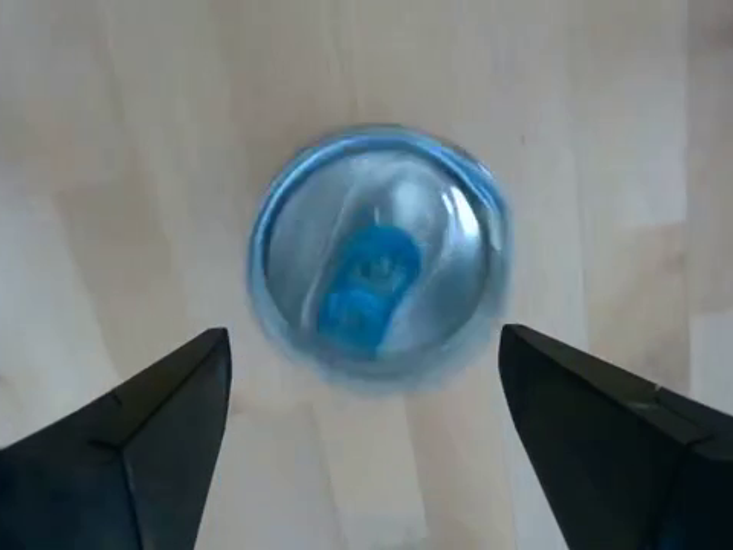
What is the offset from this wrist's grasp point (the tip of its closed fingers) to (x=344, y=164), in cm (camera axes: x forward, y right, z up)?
(11.1, -1.0, 6.7)

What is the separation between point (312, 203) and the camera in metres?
0.22

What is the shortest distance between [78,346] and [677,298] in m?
0.29

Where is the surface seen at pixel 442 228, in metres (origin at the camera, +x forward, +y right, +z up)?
(0.232, 0.034, 0.021)

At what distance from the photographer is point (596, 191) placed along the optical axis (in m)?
0.23

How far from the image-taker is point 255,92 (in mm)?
212

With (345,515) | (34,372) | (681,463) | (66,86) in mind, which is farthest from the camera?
(345,515)

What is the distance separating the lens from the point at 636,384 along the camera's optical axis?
0.08 metres

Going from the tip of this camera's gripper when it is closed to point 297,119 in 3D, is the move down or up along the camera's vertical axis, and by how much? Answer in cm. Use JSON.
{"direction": "up", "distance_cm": 8.6}

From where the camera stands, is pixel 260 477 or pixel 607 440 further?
pixel 260 477

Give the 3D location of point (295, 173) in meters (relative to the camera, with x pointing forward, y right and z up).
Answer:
(0.221, -0.032, 0.045)

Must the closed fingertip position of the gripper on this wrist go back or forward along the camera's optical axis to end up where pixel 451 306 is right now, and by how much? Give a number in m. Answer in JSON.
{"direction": "forward", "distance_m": 0.133}

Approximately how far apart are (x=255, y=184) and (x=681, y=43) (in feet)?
0.62

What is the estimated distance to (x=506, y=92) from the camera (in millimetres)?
219

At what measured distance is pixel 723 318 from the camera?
255mm

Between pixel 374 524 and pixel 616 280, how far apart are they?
0.18m

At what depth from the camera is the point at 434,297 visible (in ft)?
0.79

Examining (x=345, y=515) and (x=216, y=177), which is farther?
(x=345, y=515)

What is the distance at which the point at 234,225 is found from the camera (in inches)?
8.93

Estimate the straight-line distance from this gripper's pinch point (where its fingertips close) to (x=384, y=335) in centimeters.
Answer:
13.5

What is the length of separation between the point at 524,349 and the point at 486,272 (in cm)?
14.3

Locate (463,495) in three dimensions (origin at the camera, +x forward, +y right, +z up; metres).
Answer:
(0.275, 0.052, -0.119)

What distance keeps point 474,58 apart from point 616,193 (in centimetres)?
8.8

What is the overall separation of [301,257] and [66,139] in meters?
0.12

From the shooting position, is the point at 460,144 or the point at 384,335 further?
the point at 384,335

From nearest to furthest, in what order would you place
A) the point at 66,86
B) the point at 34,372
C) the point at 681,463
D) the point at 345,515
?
the point at 681,463
the point at 66,86
the point at 34,372
the point at 345,515

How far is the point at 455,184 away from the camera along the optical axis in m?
0.23
